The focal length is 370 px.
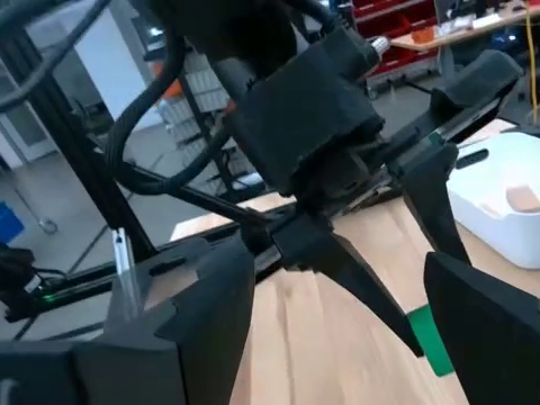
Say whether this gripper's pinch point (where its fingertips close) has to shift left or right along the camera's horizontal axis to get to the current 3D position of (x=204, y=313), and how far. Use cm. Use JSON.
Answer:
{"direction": "left", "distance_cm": 3.3}

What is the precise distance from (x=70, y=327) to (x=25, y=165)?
11.683 feet

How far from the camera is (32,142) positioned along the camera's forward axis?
16.207ft

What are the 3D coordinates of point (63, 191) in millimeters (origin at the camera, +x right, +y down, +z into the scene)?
(-2504, -131, 4668)

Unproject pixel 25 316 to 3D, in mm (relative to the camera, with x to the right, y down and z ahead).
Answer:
(-438, 206, 692)

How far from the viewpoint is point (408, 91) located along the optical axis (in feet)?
12.165

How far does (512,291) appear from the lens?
0.072 metres

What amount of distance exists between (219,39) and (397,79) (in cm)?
404.0

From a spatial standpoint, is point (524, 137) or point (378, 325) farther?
point (524, 137)

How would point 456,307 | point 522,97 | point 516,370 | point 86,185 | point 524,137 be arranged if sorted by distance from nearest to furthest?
point 516,370 < point 456,307 < point 524,137 < point 86,185 < point 522,97

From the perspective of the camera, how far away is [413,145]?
175mm

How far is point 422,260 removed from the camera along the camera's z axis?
0.452 meters

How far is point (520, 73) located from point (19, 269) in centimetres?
77.4

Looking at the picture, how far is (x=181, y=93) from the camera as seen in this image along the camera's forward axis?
8.568ft

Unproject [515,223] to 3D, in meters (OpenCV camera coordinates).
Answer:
(0.255, 0.022, 0.355)

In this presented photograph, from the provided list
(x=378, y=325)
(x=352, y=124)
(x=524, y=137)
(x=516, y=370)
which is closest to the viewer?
(x=516, y=370)

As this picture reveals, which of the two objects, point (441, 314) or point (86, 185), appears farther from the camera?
point (86, 185)

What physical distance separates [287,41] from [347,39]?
0.056 meters

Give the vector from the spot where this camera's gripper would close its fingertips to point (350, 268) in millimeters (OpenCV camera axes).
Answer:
(19, 13, 67)

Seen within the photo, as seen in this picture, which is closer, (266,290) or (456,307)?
(456,307)

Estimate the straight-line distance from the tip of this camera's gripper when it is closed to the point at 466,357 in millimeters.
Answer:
41

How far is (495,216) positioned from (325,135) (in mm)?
340

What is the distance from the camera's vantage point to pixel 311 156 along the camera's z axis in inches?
5.57

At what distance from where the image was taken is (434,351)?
0.157 meters

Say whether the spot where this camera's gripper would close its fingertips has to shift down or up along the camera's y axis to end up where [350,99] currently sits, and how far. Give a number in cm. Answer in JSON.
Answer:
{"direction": "up", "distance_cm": 5.7}

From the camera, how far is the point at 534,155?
0.453m

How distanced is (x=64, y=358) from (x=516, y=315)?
70 millimetres
